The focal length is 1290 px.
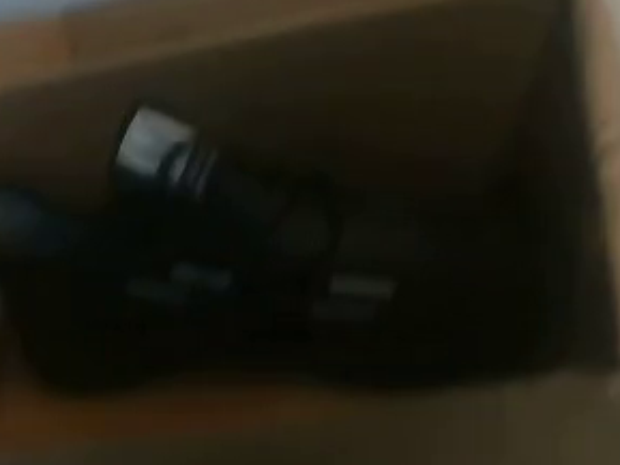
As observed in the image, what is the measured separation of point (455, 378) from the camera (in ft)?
1.739

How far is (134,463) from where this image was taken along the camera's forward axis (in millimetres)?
420

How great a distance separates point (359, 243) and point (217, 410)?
10.4 centimetres

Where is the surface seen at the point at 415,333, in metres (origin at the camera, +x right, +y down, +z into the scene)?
(0.042, 0.040, 0.516)

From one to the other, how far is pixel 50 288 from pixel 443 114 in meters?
0.186

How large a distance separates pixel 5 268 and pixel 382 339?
0.553ft

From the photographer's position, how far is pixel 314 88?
55.8cm

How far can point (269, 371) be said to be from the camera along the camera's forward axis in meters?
0.556

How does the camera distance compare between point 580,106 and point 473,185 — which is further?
point 473,185

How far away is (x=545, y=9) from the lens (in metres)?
0.517

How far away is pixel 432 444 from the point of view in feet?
1.287

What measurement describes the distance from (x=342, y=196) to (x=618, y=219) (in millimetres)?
161

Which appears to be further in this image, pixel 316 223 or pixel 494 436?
pixel 316 223

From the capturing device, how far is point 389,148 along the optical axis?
57.7 centimetres

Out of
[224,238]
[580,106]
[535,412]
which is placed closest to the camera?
[535,412]

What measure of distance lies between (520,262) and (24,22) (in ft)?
0.996

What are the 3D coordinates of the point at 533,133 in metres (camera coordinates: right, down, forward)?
(0.095, -0.042, 0.559)

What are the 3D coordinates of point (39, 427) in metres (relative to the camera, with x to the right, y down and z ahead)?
(-0.123, 0.089, 0.583)

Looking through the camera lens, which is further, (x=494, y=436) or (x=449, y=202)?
(x=449, y=202)

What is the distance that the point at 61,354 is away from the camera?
0.576 metres

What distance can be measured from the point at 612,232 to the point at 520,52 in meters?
0.164

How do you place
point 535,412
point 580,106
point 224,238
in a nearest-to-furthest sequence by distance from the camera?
point 535,412, point 580,106, point 224,238

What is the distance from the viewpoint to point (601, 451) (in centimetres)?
38.6
